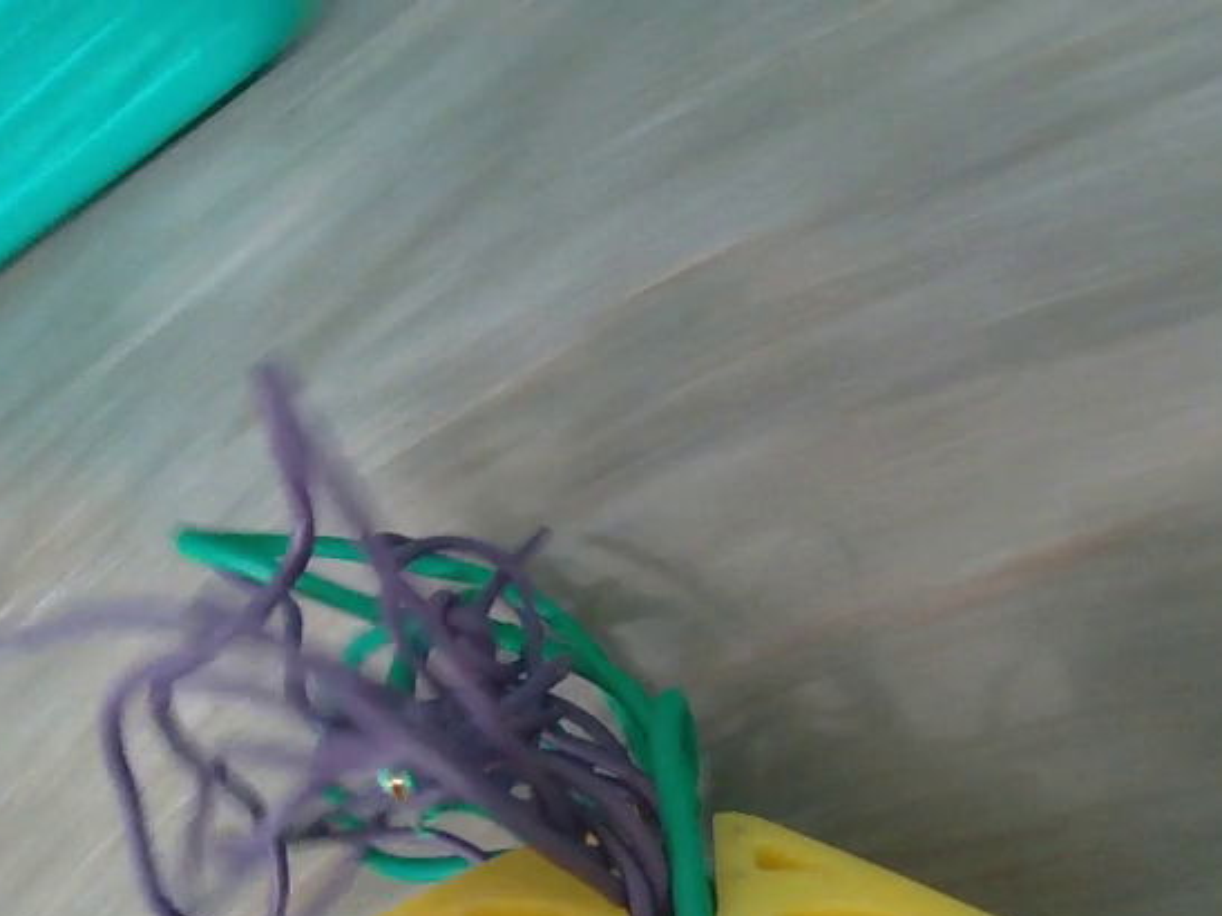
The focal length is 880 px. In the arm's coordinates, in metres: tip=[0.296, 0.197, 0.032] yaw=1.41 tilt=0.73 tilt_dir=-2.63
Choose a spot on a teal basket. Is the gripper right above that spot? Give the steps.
Teal basket: at (77, 83)
Going straight down, the gripper lands at: (757, 824)
Error right in the picture ≈ -0.108 m
Error up in the picture ≈ 0.114 m
Picture right, in the arm's axes = (cos(yaw), sin(yaw)) = (cos(1.41), sin(1.41)) = (0.160, 0.987)
Picture up, in the arm's axes = (-sin(yaw), cos(yaw)) = (-0.987, 0.160)
Move = error right · picture right + error up · picture up = -0.108 · (0.160, 0.987) + 0.114 · (-0.987, 0.160) = (-0.130, -0.088) m
New position = tip + move = (0.296, 0.197) + (-0.130, -0.088) = (0.166, 0.109) m
Length of the move = √((-0.130)² + (-0.088)²) = 0.157 m
Lined up (within 0.02 m)? 0.157 ≥ 0.02, so no
